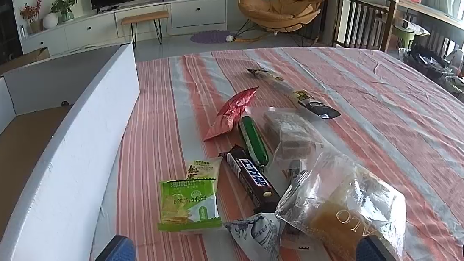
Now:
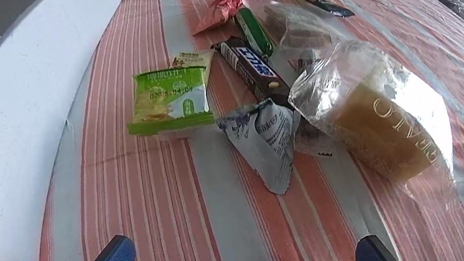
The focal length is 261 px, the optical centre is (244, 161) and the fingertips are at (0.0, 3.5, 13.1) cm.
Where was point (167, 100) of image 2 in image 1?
[187, 206]
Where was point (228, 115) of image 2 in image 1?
[232, 222]
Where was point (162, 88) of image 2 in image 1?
[183, 196]
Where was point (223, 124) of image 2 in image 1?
[228, 226]
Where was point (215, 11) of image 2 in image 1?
[222, 121]
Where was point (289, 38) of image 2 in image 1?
[282, 150]
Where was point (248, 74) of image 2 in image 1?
[247, 184]
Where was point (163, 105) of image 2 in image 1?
[184, 210]
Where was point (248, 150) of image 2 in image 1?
[246, 247]
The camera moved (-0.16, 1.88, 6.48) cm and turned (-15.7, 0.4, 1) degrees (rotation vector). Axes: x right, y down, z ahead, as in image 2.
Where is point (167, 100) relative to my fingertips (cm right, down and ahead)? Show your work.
Same point in image 1: (187, 206)
Lens distortion: too large to triangulate
Depth by eye ≈ 16.5 cm
Right of the camera ≈ -5.1 cm
Down from the camera ≈ -4.1 cm
From the fingertips = (right, down, depth) - fingertips = (-5.1, -4.1, 16.5) - (0.0, 3.5, 13.1) = (-5.1, -7.6, 3.4) cm
Is that point where the fingertips would close? no
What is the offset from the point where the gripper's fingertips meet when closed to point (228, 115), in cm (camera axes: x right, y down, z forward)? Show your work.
Same point in image 1: (232, 222)
Lens distortion: small
Corrected for the turn = (232, 222) rotated by (15.7, -0.4, -1) degrees = (231, 150)
Parallax in y = 150 - 115 = 35 px
Pixels from centre = 150 - 161 = -11 px
Depth = (focal length * move down - pixels from centre * move ahead) / parallax = (261 * 1.88 - (-11) * 6.48) / 35 = (490.68 - (-71.28)) / 35 = 561.96 / 35 = 16.1 cm
Right of the camera = (x - centre x) * depth / focal length = (228 - 244) * 16.1 / 261 = -1.0 cm
Down from the camera = (y - centre y) * depth / focal length = (115 - 161) * 16.1 / 261 = -2.8 cm
From the fingertips = (right, down, depth) - fingertips = (-1.0, -2.8, 16.1) - (0.0, 3.5, 13.1) = (-1.0, -6.3, 3.0) cm
Is that point where the fingertips would close? no
